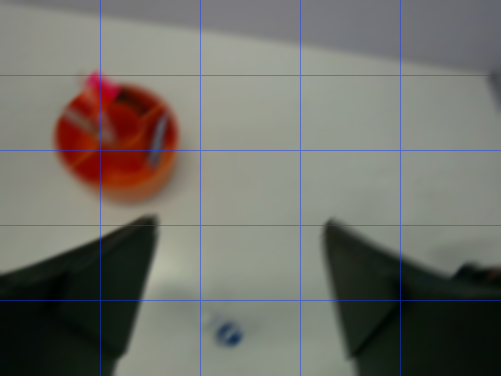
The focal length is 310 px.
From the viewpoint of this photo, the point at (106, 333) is 10.0 centimetres away.
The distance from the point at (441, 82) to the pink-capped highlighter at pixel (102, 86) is 73.8 centimetres.
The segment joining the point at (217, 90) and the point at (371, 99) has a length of 33.2 centimetres.
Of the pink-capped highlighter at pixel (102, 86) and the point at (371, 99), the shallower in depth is the pink-capped highlighter at pixel (102, 86).
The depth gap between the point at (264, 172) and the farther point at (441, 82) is 19.0 centimetres.
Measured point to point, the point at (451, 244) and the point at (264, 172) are 39.3 centimetres apart.
